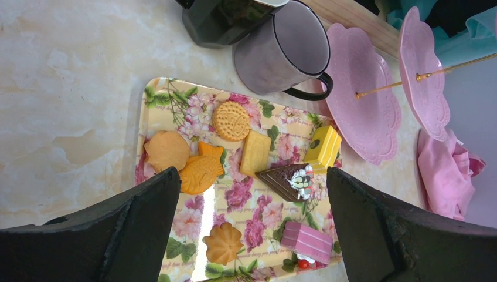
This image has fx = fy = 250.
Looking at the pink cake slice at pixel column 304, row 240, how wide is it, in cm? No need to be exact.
3 centimeters
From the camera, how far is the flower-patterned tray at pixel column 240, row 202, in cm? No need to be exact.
29 centimeters
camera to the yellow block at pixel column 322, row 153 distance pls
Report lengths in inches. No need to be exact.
14 inches
